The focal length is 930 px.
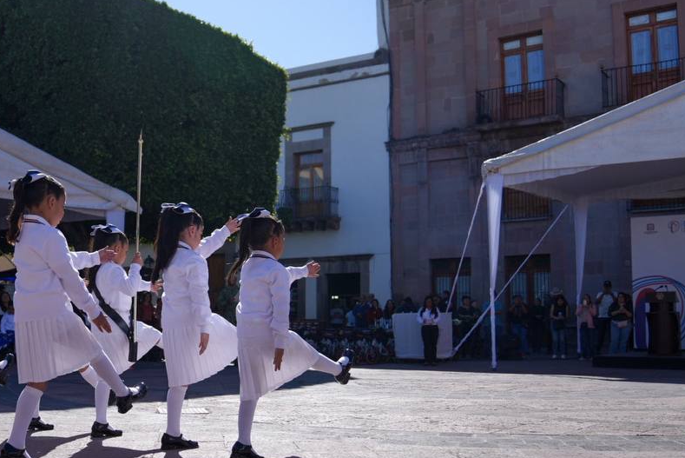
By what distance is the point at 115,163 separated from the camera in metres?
17.6

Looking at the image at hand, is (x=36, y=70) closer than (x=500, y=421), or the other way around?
(x=500, y=421)

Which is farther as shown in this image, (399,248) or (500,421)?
(399,248)

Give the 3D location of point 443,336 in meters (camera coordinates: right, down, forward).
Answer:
(1.99, 2.12, 18.51)

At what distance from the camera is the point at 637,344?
18165 mm

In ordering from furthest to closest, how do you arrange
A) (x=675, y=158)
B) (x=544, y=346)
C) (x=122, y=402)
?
(x=544, y=346) → (x=675, y=158) → (x=122, y=402)

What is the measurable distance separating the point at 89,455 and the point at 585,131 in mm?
10031

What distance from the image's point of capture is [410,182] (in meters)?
25.9

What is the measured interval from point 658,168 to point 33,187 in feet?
40.4

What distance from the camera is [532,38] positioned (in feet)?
80.8

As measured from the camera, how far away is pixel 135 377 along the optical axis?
13.1 metres

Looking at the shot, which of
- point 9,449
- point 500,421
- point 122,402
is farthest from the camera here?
point 500,421

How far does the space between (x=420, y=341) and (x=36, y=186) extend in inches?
555

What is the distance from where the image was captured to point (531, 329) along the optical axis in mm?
21699

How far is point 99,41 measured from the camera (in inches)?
688

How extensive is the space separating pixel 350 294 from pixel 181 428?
868 inches

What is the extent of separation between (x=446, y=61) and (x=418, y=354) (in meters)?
10.0

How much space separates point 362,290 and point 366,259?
0.95 meters

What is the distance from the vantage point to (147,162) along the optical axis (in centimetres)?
1768

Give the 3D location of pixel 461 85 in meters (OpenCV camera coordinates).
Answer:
(3.22, -3.89, 25.32)

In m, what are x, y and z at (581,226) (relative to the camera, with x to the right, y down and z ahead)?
(4.67, -0.05, 18.35)

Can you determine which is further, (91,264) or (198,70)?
(198,70)

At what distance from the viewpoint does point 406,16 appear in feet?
86.8
